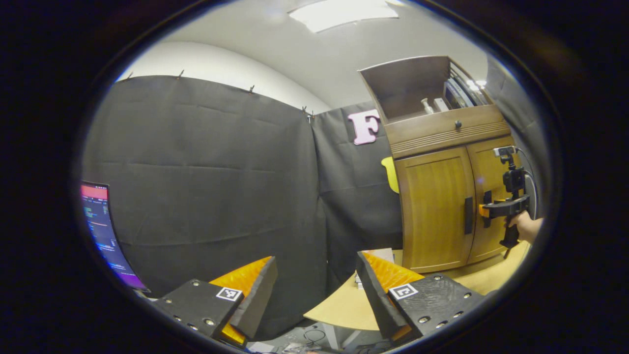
What's the distance from my viewpoint to pixel (417, 153), in centimetres? Roughly 48.7 centimeters.
What depth does the camera see pixel (248, 121) at, in centimetres? Roughly 90.4 centimeters.
Depth to pixel (299, 103), please. [centimetres] Roughly 211.6 centimeters.
Estimate the true distance between pixel (417, 153) and pixel (304, 178). [centimetres] Roughly 83.7 centimeters.
Which has the larger depth value, pixel (304, 178) or pixel (329, 61)? Pixel (329, 61).
Estimate how far from the lens pixel (295, 115) is. [centimetres] Roughly 135.5 centimeters.
what depth is pixel (239, 186) at
[centimetres] Roughly 75.9 centimeters.
Using depth, how far is pixel (239, 186) from pixel (329, 61), in centimetres? Roughly 252.4 centimeters.
